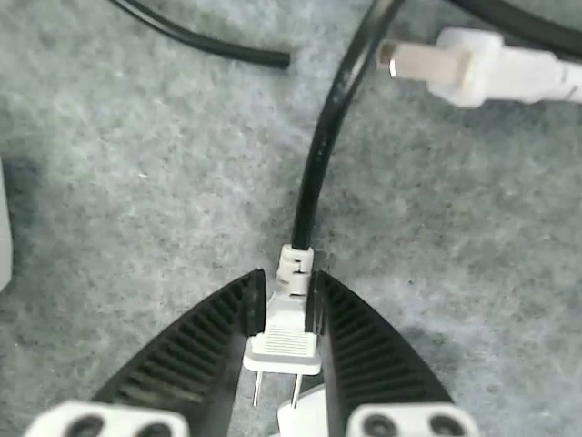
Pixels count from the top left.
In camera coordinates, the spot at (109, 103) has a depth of 13 cm.
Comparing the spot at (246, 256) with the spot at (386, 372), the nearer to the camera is the spot at (386, 372).
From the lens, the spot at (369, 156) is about 13 cm away.
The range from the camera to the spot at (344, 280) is 14 cm.
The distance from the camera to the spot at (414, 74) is 11 cm.
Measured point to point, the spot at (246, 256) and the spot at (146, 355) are 6 cm apart.
